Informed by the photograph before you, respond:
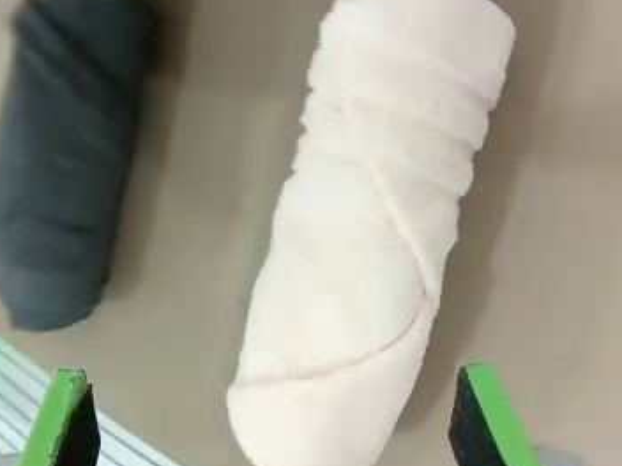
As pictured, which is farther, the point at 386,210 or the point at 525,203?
the point at 525,203

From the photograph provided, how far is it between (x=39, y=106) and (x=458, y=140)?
0.695ft

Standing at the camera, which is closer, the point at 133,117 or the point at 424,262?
the point at 424,262

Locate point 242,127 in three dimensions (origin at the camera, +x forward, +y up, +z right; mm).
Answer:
(337, 56, -36)

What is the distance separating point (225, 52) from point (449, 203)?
16.2 centimetres

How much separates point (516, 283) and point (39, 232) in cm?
24.5

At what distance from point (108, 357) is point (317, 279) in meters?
0.21

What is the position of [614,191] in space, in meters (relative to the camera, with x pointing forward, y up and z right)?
(0.256, 0.017, 0.131)

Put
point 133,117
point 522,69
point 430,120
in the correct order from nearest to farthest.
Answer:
point 430,120
point 522,69
point 133,117

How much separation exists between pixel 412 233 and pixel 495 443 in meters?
0.13

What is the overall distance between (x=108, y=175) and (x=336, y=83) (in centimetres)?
15.8

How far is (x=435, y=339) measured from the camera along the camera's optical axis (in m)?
0.30

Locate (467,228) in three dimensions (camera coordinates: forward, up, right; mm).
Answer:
(288, 2, 72)

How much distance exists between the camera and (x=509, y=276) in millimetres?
281

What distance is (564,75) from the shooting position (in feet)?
0.85

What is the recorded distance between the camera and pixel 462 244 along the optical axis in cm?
29.0

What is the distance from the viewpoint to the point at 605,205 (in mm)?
259

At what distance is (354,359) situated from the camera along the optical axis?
251 mm

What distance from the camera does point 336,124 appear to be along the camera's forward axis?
0.24 metres

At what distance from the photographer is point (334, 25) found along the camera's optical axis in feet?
0.76

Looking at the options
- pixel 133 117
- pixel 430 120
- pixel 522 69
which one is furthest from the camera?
pixel 133 117

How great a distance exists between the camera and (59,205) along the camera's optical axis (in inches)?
12.73
